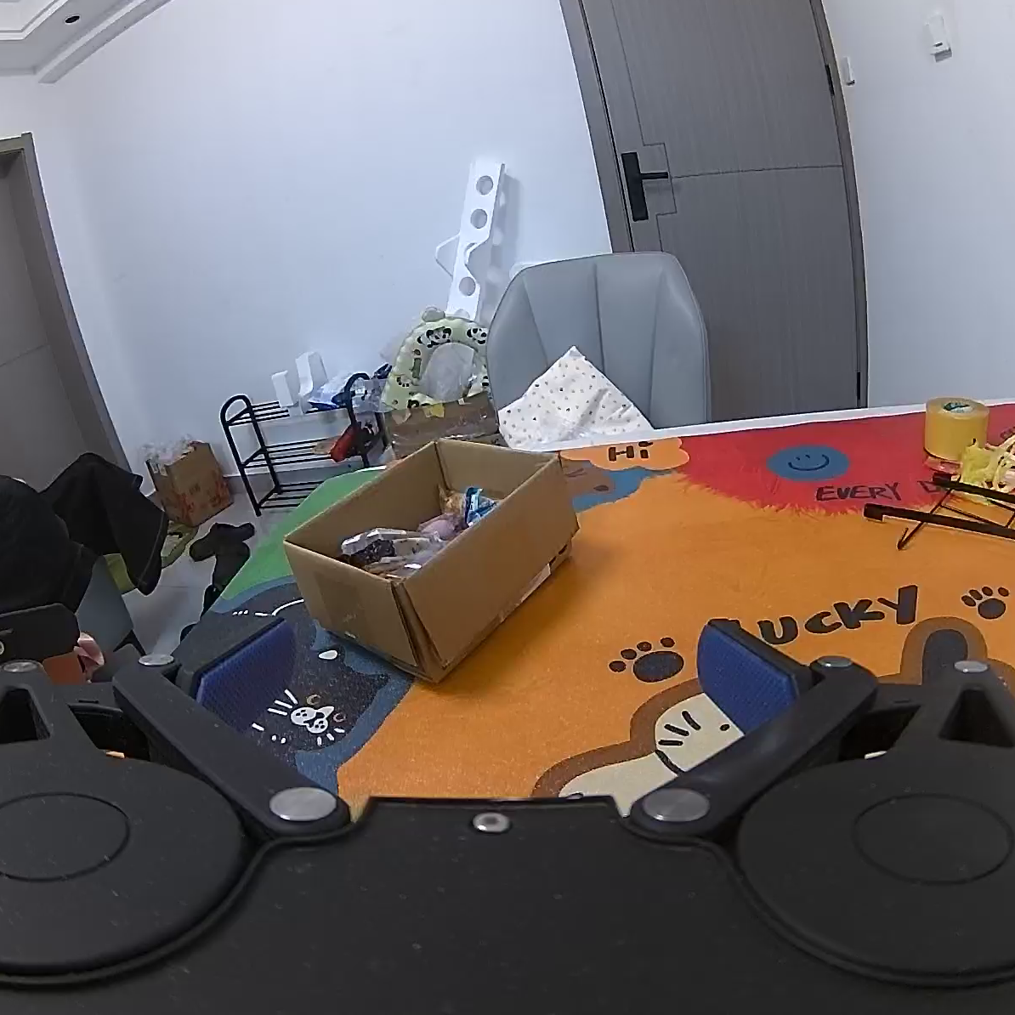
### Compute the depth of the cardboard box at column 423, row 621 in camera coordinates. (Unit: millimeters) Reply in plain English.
Approximately 440 mm.

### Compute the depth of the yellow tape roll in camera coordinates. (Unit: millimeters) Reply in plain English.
Approximately 551 mm.

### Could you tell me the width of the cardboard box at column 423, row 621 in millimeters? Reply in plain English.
Best guess: 240 mm.

